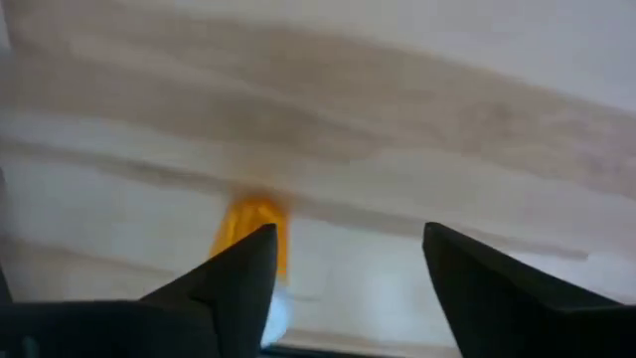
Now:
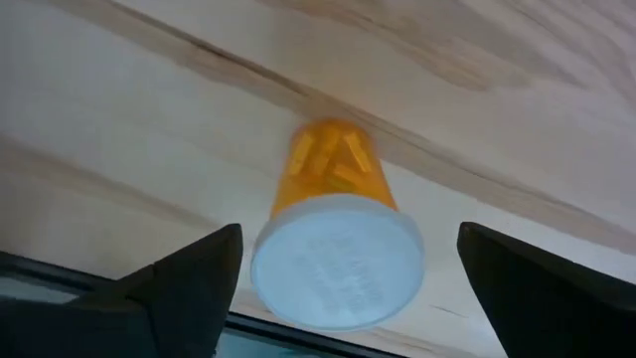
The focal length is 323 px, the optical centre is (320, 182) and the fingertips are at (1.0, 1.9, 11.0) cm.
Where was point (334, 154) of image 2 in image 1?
[251, 222]
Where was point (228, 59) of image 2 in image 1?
[167, 172]
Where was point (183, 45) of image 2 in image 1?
[131, 168]
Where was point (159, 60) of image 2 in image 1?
[118, 179]
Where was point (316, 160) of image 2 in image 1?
[242, 228]
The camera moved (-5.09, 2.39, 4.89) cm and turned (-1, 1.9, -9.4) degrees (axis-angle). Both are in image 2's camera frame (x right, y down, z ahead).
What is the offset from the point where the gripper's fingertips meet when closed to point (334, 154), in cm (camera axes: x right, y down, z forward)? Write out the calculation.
Match in image 1: (251, 222)
Lens distortion: small
With the camera's turn undone = (251, 222) rotated by (1, -1.9, 9.4) degrees = (235, 204)
Disparity in x = 235 − 334 = -99 px
Pixels from centre = 235 − 320 = -85 px
Depth = (focal length × move right − pixels from centre × move ahead) / disparity = (323 × (-5.09) − (-85) × 4.89) / (-99) = (-1644.07 − (-415.65)) / (-99) = -1228.42 / (-99) = 12.4 cm
Right of the camera = (x − centre x) × depth / focal length = (334 − 320) × 12.4 / 323 = 0.5 cm
Down from the camera = (y − centre y) × depth / focal length = (154 − 182) × 12.4 / 323 = -1.1 cm
Offset = (right, down, depth) − fingertips = (0.5, -1.1, 12.4) − (1.0, 1.9, 11.0) = (-0.5, -3.0, 1.4) cm
Would the fingertips close on that exact spot? no
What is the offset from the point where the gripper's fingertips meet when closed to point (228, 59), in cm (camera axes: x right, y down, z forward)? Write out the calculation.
Match in image 1: (167, 172)
Lens distortion: small
With the camera's turn undone = (167, 172) rotated by (1, -1.9, 9.4) degrees = (158, 140)
Disparity in y = 140 − 59 = 81 px
Pixels from centre = 140 − 182 = -42 px
Depth = (focal length × move down − pixels from centre × move ahead) / disparity = (323 × 2.39 − (-42) × 4.89) / 81 = (771.97 − (-205.38)) / 81 = 977.35 / 81 = 12.1 cm
Right of the camera = (x − centre x) × depth / focal length = (228 − 320) × 12.1 / 323 = -3.4 cm
Down from the camera = (y − centre y) × depth / focal length = (59 − 182) × 12.1 / 323 = -4.6 cm
Offset = (right, down, depth) − fingertips = (-3.4, -4.6, 12.1) − (1.0, 1.9, 11.0) = (-4.4, -6.5, 1.1) cm
Would the fingertips close on that exact spot? no
